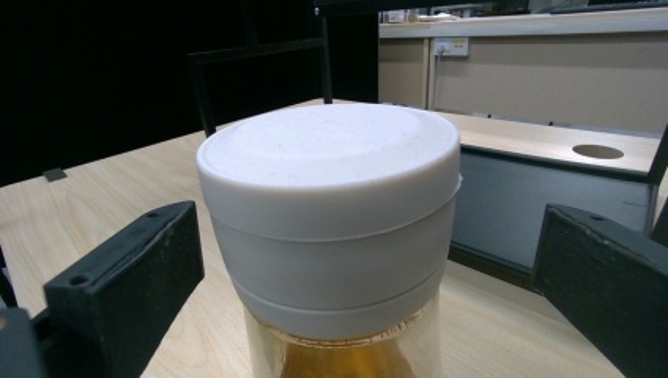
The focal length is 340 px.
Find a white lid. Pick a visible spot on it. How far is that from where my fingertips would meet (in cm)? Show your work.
Where the fingertips would meet: pixel (360, 215), depth ≈ 11.2 cm
White lid: pixel (320, 172), depth ≈ 6.1 cm
Ahead = object depth - fingertip depth = 6.1 - 11.2 = -5.1 cm
Right of the fingertips ≈ -1.1 cm
Down from the fingertips ≈ -1.1 cm
Total distance = sqrt(ahead^2 + right^2 + down^2) = sqrt((-5.1)^2 + (-1.1)^2 + (-1.1)^2) = 5.3 cm
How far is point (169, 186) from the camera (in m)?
0.429
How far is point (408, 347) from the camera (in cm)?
8.5
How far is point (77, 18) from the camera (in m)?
0.941
